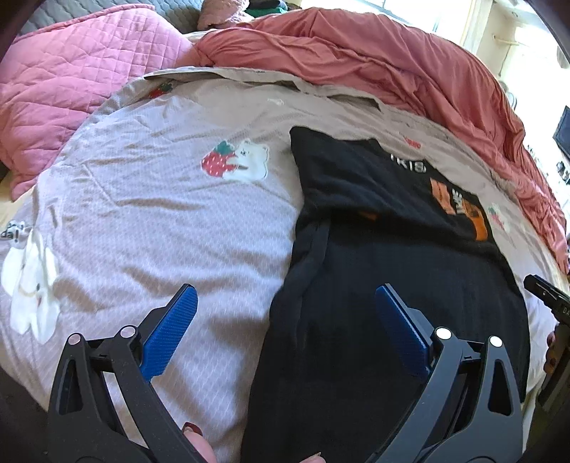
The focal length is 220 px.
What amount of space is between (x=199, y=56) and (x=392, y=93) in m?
0.622

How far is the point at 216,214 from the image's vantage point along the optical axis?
20.2 cm

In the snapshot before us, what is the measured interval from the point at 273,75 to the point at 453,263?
524 mm

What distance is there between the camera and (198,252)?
0.169m

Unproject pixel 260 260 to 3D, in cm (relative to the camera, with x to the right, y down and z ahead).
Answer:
(-2.0, 2.7, 17.6)

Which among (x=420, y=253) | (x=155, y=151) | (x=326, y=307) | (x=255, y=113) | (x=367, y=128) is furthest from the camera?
(x=367, y=128)

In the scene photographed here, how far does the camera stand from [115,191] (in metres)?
0.193

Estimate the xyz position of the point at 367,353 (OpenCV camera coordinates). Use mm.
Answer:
(59, 89, 130)

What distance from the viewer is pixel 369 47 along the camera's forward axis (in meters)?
0.442

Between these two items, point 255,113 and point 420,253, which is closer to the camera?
point 420,253

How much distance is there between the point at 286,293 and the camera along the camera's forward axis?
13.8 centimetres

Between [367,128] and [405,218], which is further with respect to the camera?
[367,128]

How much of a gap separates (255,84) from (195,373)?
0.536 m

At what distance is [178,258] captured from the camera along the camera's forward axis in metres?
0.161

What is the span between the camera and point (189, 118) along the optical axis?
0.307 meters

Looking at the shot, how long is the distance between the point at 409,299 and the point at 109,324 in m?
0.241

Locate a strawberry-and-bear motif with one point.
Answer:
(235,160)

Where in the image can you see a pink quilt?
(71,82)

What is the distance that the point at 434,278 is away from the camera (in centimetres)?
18.6
